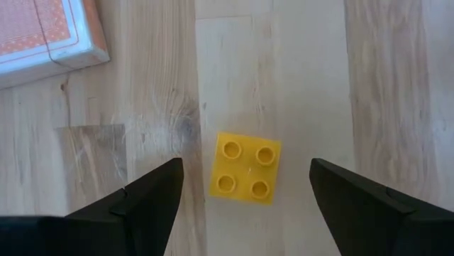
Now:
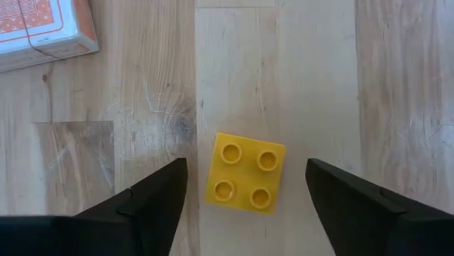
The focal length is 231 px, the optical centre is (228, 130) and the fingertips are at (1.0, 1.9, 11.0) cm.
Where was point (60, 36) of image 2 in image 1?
[76, 50]
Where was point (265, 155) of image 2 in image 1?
[263, 150]
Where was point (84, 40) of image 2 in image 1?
[96, 52]
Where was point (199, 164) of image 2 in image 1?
[203, 160]
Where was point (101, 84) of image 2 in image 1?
[112, 90]
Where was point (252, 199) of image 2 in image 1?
[252, 191]
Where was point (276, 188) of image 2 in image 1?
[273, 181]
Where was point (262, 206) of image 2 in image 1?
[261, 197]
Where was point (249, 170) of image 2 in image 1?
[249, 164]
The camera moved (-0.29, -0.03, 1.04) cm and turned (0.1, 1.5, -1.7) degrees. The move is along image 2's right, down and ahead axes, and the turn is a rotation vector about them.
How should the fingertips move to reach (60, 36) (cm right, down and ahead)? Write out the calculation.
In image 1: (76, 50)
Lens distortion: small
With the camera's turn undone = (76, 50) rotated by (-0.1, -1.5, 1.7) degrees = (70, 44)
Disparity in x = 70 - 60 = 10 px
Pixels from centre = 70 - 228 = -158 px
Depth = (focal length * move right - pixels from centre * move ahead) / disparity = (231 * (-0.29) - (-158) * 1.04) / 10 = (-66.99 - (-164.32)) / 10 = 97.33 / 10 = 9.7 cm
Right of the camera ≈ -7.2 cm
Down from the camera ≈ -4.0 cm
Offset = (right, down, depth) - fingertips = (-7.2, -4.0, 9.7) - (1.0, 1.9, 11.0) = (-8.2, -5.9, -1.3) cm
Between the fingers? no
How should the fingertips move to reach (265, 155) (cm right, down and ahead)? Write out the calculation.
In image 1: (263, 150)
Lens distortion: small
With the camera's turn undone = (263, 150) rotated by (-0.1, -1.5, 1.7) degrees = (256, 151)
Disparity in x = 256 - 265 = -9 px, too small to triangulate
Depth by eye ≈ 10.2 cm
Right of the camera = (x - centre x) * depth / focal length = (265 - 228) * 10.2 / 231 = 1.6 cm
Down from the camera = (y - centre y) * depth / focal length = (155 - 130) * 10.2 / 231 = 1.1 cm
Offset = (right, down, depth) - fingertips = (1.6, 1.1, 10.2) - (1.0, 1.9, 11.0) = (0.6, -0.8, -0.8) cm
Between the fingers? yes
